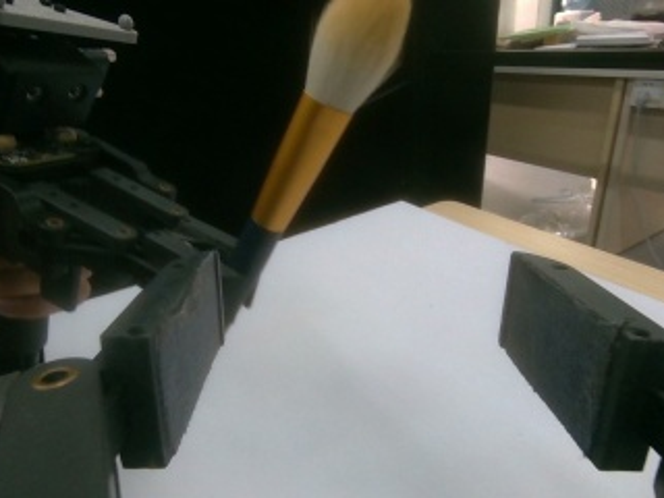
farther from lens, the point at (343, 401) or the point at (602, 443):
The point at (343, 401).
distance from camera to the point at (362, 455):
29.4 cm.
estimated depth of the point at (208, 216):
105.8 cm.
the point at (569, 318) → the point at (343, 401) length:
27.9 cm.
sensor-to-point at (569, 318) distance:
8.0 cm.
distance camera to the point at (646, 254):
178.6 cm.
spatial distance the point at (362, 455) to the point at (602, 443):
24.5 cm.
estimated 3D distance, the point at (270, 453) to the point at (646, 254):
195.8 cm.
